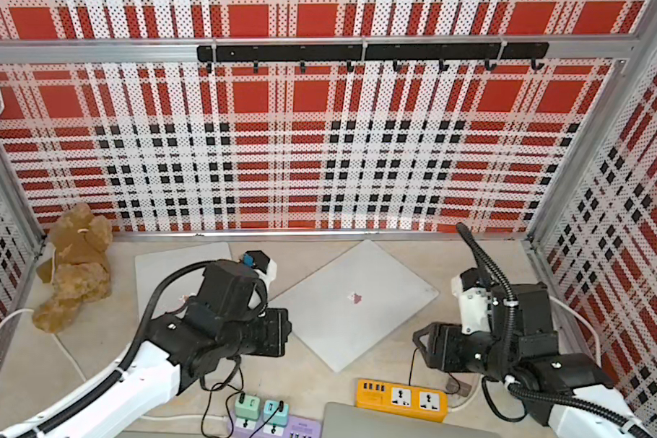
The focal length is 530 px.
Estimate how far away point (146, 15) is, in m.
0.881
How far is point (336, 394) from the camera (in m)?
0.982
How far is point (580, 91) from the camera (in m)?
0.995
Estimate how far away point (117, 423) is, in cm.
51.4
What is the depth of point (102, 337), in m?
1.072
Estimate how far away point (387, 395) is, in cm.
94.5
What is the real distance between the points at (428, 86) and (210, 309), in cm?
66.4
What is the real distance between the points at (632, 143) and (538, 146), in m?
0.178
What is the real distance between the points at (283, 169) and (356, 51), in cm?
31.5
